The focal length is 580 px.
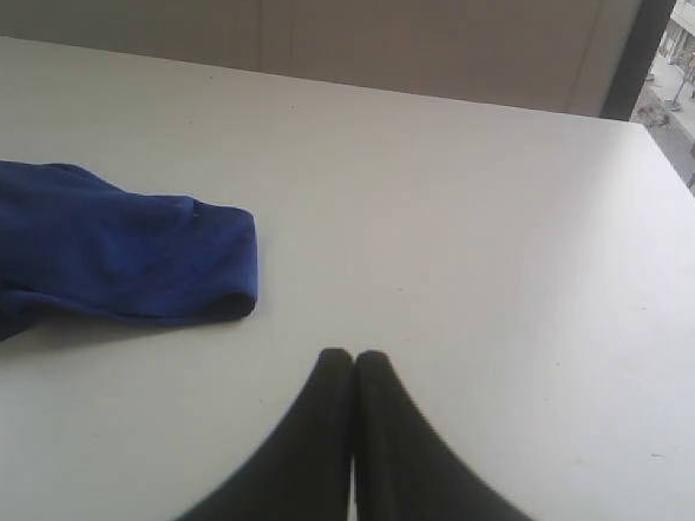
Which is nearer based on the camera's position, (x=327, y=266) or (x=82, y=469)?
(x=82, y=469)

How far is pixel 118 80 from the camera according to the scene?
2.174 feet

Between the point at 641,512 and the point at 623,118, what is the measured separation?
102.7cm

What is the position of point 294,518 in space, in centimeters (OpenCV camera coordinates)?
(-0.6, 2.8, 6.4)

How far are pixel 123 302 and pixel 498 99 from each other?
3.104 feet

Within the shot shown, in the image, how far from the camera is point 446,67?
43.19 inches

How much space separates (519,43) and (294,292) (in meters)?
0.87

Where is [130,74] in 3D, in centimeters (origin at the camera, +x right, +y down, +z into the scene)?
(-25.4, -21.8, 68.3)

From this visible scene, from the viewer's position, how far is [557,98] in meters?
1.12

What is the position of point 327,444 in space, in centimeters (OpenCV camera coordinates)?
(-0.3, 2.5, 8.2)

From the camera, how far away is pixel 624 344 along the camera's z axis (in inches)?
14.72

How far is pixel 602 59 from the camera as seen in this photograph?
1.08 meters

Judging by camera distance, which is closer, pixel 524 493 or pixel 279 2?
pixel 524 493

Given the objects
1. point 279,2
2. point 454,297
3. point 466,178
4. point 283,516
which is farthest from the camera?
point 279,2

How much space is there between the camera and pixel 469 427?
1.024 ft

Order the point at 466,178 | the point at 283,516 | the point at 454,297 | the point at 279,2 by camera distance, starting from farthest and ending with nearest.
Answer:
the point at 279,2 > the point at 466,178 > the point at 454,297 > the point at 283,516

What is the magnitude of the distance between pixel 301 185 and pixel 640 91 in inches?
34.66

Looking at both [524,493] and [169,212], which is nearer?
[524,493]

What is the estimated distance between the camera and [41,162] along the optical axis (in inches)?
19.68

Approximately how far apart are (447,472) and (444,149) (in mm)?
538

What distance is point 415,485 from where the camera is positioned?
72mm

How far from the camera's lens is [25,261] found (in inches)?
14.07

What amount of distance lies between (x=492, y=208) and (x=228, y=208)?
22.4 cm
